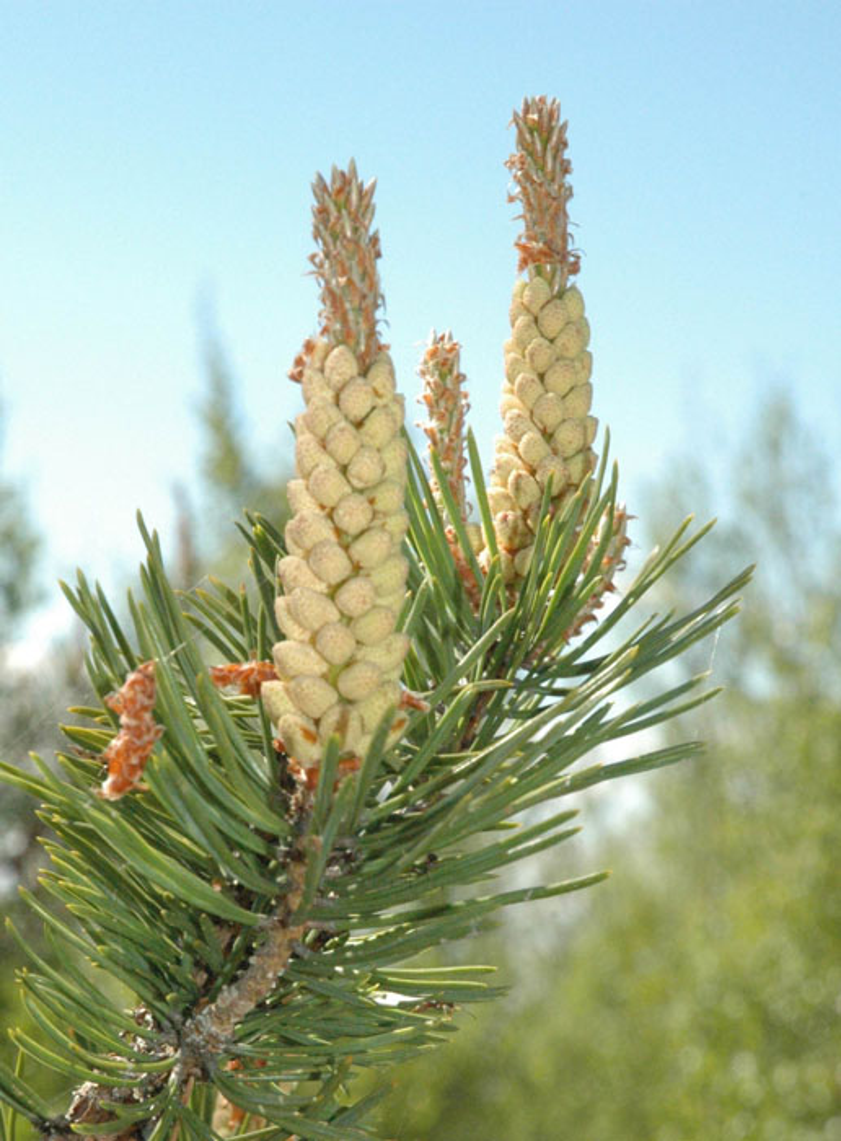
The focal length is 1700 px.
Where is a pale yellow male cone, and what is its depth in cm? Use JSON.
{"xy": [344, 506], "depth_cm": 18.3}
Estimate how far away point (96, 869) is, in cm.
20.4
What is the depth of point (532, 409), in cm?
22.4
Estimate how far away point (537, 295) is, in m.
0.222
